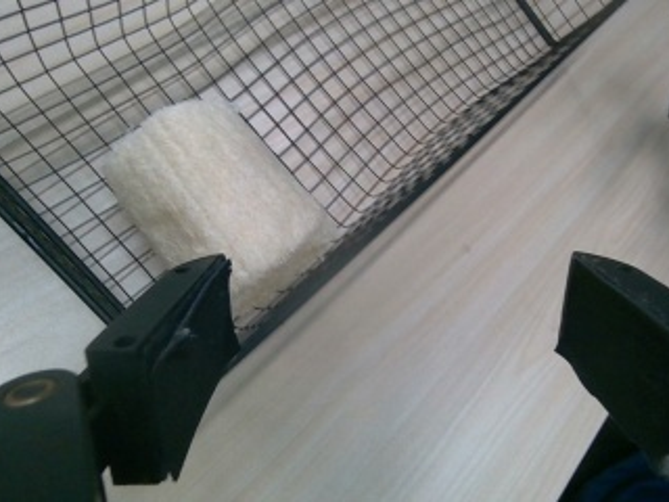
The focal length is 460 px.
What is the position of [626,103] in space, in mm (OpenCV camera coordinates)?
(249, -126, 374)

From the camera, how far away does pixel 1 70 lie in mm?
206

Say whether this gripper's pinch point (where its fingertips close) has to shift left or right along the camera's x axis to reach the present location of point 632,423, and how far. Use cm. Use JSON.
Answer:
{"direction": "right", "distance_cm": 3.6}

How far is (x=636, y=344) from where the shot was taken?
7.2 cm

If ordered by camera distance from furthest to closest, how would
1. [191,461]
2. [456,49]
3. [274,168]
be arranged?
[456,49], [191,461], [274,168]

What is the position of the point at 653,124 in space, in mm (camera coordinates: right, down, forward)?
(279, -111, 382)

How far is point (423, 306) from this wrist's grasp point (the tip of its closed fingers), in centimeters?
15.6

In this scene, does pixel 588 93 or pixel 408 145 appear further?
pixel 588 93

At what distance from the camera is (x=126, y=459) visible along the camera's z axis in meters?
0.068

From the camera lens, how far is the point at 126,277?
209mm

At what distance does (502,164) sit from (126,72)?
0.234 meters

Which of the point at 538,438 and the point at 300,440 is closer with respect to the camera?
the point at 300,440

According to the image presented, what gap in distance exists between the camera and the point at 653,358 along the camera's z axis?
0.069m

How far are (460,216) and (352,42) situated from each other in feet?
0.420

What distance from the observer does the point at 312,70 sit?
26.8cm

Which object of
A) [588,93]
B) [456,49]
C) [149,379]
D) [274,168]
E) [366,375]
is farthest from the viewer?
[588,93]

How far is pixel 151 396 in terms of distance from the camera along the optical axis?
0.216 feet

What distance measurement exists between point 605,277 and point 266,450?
18.1 cm

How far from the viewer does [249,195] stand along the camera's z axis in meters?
0.170

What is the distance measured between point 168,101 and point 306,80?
79 mm

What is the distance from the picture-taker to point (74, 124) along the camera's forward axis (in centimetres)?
21.4

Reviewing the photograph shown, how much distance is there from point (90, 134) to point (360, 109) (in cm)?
14.5

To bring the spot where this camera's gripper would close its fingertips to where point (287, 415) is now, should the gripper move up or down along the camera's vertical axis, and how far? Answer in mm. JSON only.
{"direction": "down", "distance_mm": 73}

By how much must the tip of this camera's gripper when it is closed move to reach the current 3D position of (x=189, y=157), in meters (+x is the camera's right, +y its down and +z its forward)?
(-0.068, -0.042, 0.056)

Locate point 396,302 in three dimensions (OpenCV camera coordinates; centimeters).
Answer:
(3.5, 2.9, 25.6)

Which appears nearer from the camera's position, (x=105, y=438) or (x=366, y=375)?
(x=105, y=438)

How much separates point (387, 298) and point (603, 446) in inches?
9.72
